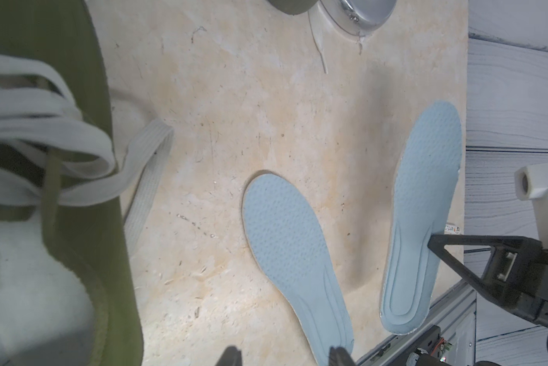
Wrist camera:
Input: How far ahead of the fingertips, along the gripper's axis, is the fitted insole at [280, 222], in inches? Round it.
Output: around 6 in
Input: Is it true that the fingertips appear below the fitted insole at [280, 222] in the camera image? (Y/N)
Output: Y
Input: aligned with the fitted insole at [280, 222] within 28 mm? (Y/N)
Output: N
